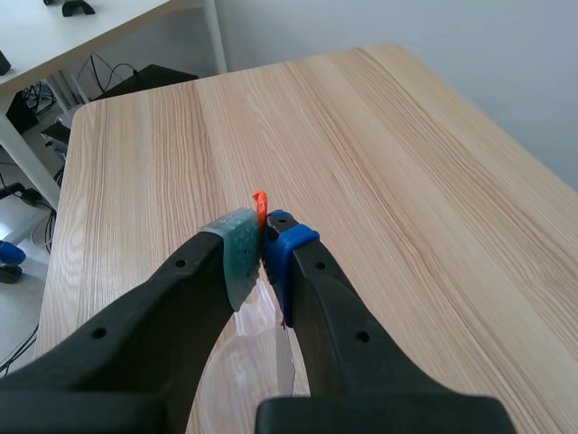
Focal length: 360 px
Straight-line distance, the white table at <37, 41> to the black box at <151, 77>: 38.3 cm.
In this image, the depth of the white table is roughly 74.1 cm.
